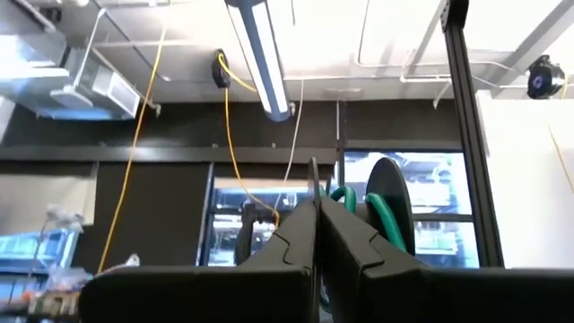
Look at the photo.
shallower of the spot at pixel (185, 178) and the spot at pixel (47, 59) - The spot at pixel (47, 59)
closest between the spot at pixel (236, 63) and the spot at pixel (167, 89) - The spot at pixel (236, 63)
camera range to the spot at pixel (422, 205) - 3.41 metres
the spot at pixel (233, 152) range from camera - 3.57 metres
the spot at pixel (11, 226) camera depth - 3.53 metres
